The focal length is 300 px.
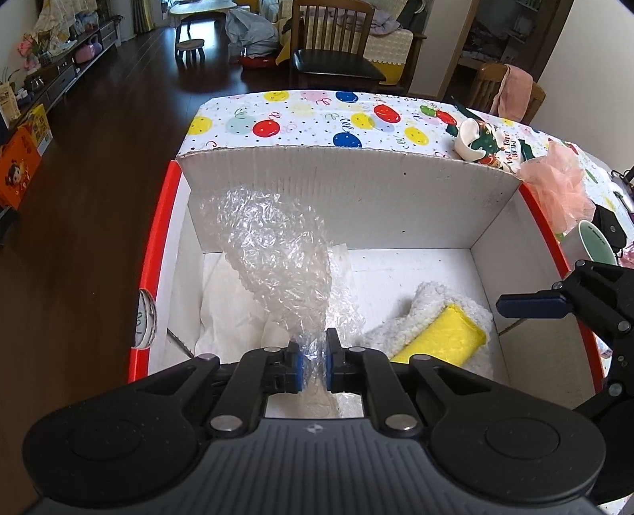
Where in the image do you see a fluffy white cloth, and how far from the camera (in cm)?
(444, 300), 21.6 cm

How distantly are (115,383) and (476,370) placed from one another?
3.299ft

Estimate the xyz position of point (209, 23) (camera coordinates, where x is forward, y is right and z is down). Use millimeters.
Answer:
(2773, -1367, -3013)

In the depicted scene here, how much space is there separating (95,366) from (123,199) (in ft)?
2.494

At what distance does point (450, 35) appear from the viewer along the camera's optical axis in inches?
58.42

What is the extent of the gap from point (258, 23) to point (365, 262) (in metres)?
2.247

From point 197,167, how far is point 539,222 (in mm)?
257

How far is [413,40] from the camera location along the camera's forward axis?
4.854 ft

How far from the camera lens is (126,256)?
996 millimetres

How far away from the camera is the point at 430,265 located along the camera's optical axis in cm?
27.4

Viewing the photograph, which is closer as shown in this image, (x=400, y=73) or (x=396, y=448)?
(x=396, y=448)

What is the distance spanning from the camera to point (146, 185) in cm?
121.2

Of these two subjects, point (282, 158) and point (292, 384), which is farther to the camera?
point (282, 158)

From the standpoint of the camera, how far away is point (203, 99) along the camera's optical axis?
66.35 inches

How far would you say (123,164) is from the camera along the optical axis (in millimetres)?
1283

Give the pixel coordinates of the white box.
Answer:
[357,189]

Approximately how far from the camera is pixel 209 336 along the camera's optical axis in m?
0.210

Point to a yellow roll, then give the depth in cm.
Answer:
[441, 337], 19.5 cm

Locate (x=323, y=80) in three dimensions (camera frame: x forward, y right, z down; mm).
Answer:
(1201, 34, -813)

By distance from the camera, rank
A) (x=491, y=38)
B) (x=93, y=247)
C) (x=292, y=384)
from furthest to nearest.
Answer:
(x=491, y=38), (x=93, y=247), (x=292, y=384)
